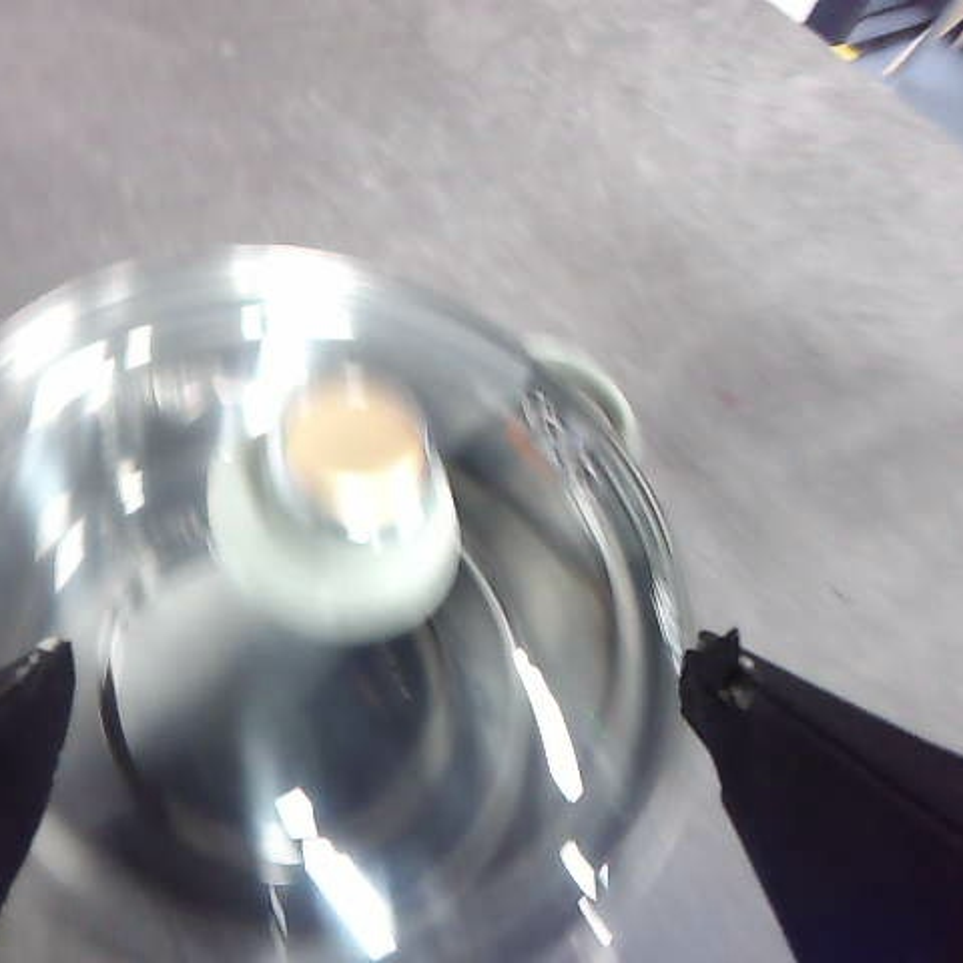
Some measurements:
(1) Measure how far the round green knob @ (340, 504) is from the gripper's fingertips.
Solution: 9.4 cm
